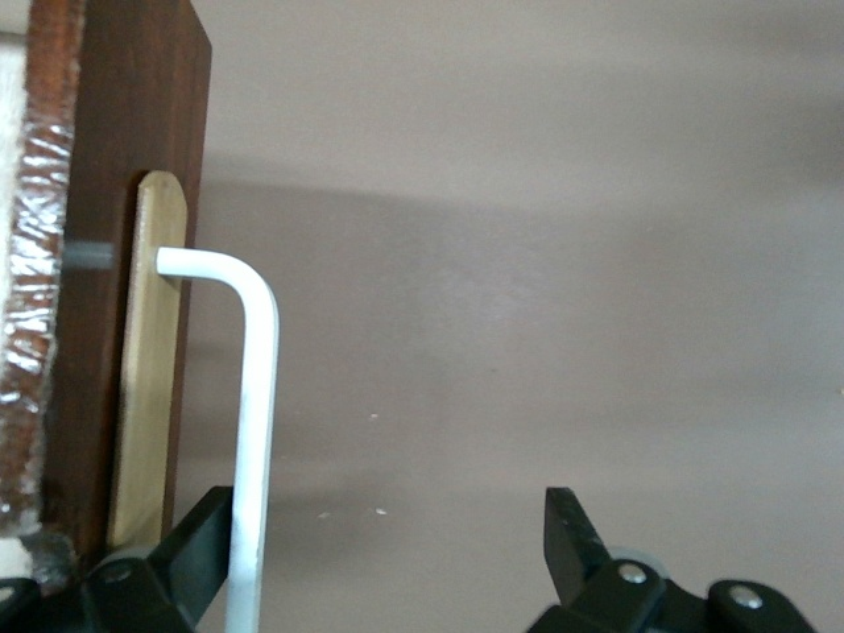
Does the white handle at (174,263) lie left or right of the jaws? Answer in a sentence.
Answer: To line up with the white handle at (174,263), the gripper must shift left.
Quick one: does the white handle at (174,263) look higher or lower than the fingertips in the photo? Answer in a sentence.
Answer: The white handle at (174,263) is higher in the photo.
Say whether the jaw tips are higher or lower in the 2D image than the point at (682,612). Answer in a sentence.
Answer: In the 2D image, the jaw tips appear higher than the point at (682,612).
